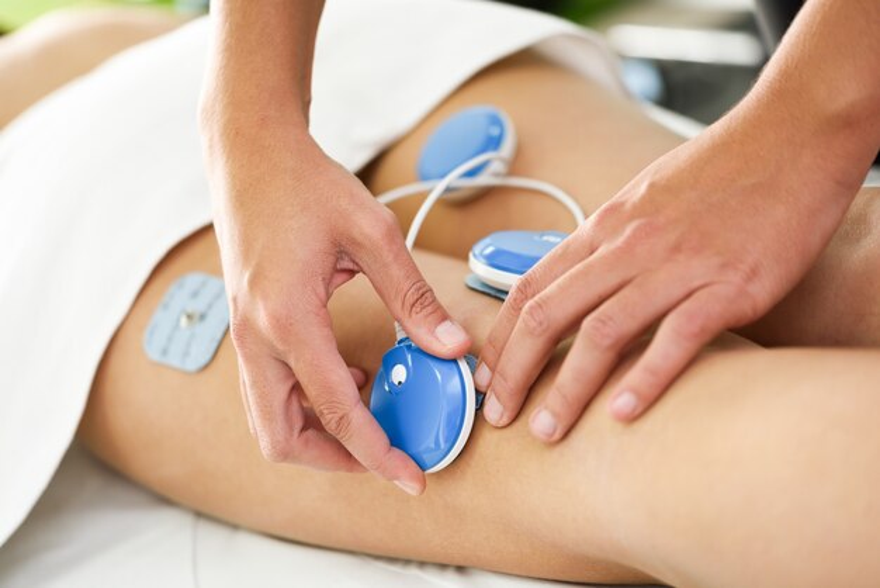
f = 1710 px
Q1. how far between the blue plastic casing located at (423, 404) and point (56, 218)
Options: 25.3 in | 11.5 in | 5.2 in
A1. 11.5 in

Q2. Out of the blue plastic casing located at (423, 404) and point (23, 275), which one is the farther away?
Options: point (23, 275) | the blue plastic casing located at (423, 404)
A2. point (23, 275)

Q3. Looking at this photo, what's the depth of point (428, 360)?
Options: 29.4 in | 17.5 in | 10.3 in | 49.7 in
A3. 29.4 in

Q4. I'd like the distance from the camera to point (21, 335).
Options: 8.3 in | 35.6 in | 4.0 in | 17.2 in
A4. 35.6 in

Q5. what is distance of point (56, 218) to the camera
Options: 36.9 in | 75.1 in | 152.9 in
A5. 36.9 in

